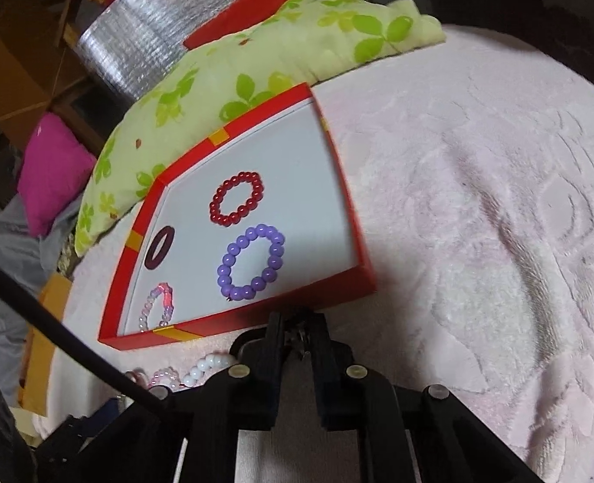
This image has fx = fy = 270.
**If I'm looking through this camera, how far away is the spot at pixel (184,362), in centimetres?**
Approx. 17.3 cm.

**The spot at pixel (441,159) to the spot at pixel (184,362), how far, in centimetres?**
Approx. 24.5 cm.

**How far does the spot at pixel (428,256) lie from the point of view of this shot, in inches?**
Approx. 5.4 in.

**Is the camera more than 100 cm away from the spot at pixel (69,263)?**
No.

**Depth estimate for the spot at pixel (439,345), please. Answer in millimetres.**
Approx. 107 mm.

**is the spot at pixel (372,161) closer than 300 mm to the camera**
Yes.

